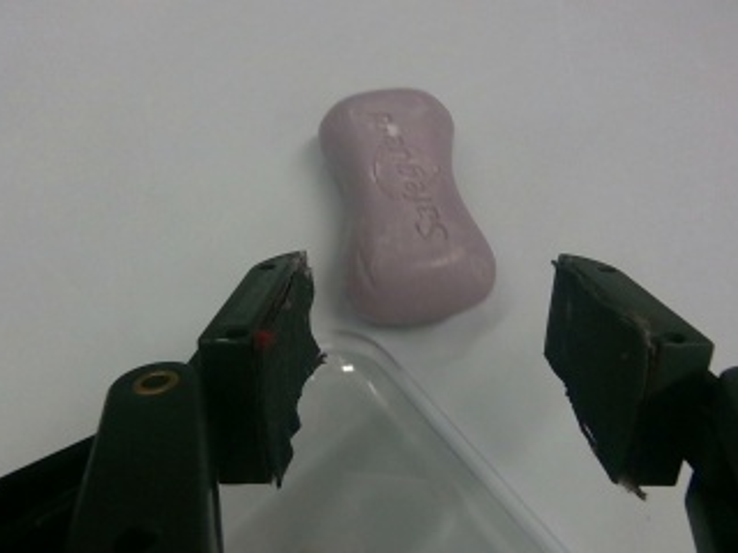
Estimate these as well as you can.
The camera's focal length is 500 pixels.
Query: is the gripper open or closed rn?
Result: Open, with nothing between the jaws.
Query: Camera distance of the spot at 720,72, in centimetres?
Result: ~22.7 cm.
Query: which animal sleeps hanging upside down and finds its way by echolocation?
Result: Many bats do both.
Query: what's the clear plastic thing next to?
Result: It's next to the bar of soap, on the white surface.
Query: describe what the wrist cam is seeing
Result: A pinkish-purple bar of soap with embossed lettering lies on a plain white surface. The corner of a clear plastic container or lid pokes in from the bottom. Two dark gripper fingers with ragged, worn pads frame the view on the left and right.
